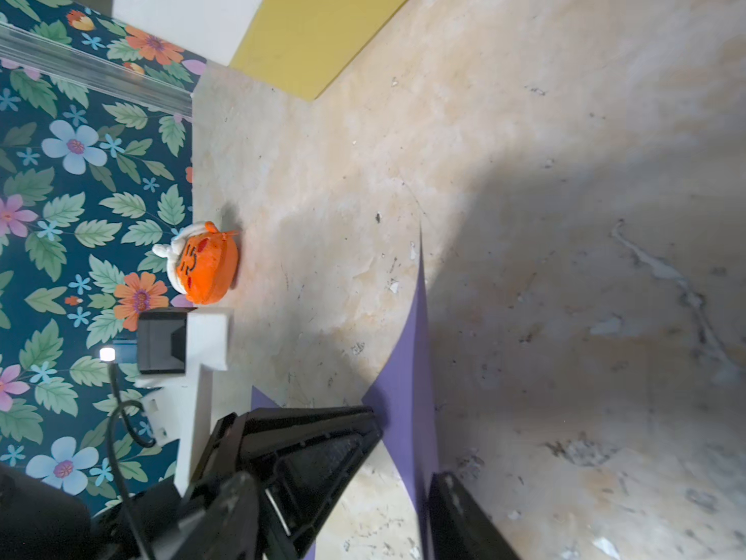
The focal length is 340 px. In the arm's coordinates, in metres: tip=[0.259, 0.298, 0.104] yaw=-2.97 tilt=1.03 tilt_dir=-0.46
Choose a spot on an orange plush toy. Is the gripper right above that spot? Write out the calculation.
Orange plush toy: pixel (201, 255)
Spot straight below the gripper: (514, 428)
Error right in the image ≈ -0.330 m
Error up in the image ≈ 0.117 m
Image right, in the arm's axes = (cos(yaw), sin(yaw)) = (cos(-2.97), sin(-2.97)) = (-0.985, -0.171)
Image up, in the arm's axes = (-sin(yaw), cos(yaw)) = (0.171, -0.985)
Move = error right × image right + error up × image up = -0.330 × (-0.985, -0.171) + 0.117 × (0.171, -0.985) = (0.345, -0.059) m
New position = tip + move = (0.259, 0.298) + (0.345, -0.059) = (0.604, 0.239) m
Distance to move = √(0.345² + (-0.059)²) = 0.350 m
Lined up (within 0.02 m)? 0.350 ≥ 0.02, so no
